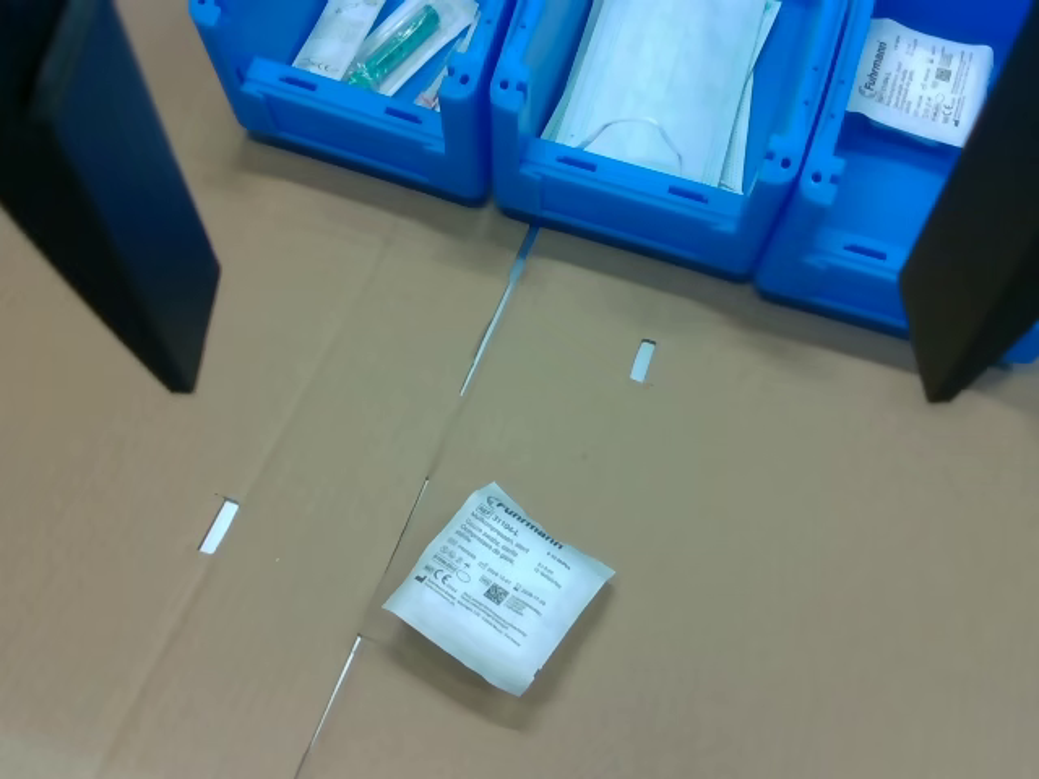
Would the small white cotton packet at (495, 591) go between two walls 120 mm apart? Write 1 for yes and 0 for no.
1

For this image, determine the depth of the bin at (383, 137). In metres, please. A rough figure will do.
Maybe 0.53 m.

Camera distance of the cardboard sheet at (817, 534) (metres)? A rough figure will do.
0.48 m or so.

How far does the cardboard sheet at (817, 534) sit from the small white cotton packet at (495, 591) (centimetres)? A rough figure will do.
16 cm

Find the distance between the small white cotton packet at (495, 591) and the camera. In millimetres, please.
425 mm from the camera.

